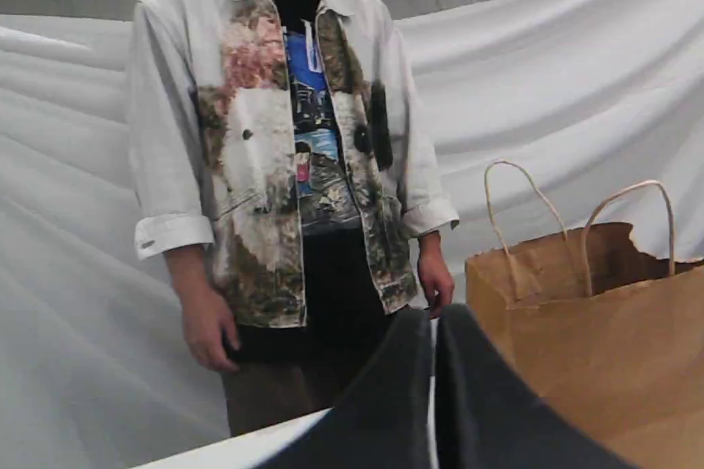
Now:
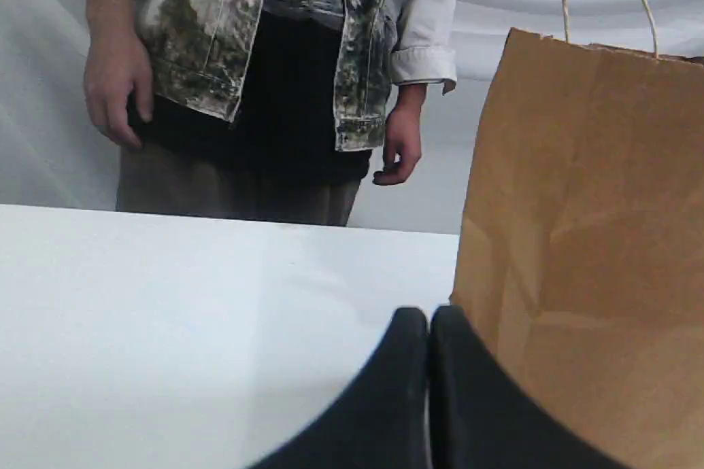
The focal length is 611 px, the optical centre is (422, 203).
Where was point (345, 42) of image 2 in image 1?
[367, 232]
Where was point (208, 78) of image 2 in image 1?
[279, 301]
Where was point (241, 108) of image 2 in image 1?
[308, 313]
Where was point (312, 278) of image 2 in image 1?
hidden
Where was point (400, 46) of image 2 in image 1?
[406, 208]
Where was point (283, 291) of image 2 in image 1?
hidden
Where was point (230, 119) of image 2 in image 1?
[303, 325]
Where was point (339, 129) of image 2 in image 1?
[383, 297]
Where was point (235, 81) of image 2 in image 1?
[298, 295]
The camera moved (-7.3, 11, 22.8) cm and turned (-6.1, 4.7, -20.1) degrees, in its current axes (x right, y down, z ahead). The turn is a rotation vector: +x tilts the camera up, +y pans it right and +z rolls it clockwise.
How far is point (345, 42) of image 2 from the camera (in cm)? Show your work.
Match in image 1: (367, 232)
Lens distortion: small
Corrected for the turn = (367, 232) rotated by (6.1, -4.7, 20.1) degrees = (321, 138)
Disparity in y = 138 - 42 = 96 px
Pixels from centre = 138 - 203 = -65 px
Depth = (focal length * move down - pixels from centre * move ahead) / disparity = (611 * 11 - (-65) * 22.8) / 96 = (6721 - (-1482)) / 96 = 8203 / 96 = 85.4 cm
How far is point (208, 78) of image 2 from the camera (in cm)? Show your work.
Match in image 1: (279, 301)
Lens distortion: small
Corrected for the turn = (279, 301) rotated by (6.1, -4.7, 20.1) degrees = (213, 173)
Disparity in y = 173 - 78 = 95 px
Pixels from centre = 173 - 203 = -30 px
Depth = (focal length * move down - pixels from centre * move ahead) / disparity = (611 * 11 - (-30) * 22.8) / 95 = (6721 - (-684)) / 95 = 7405 / 95 = 77.9 cm
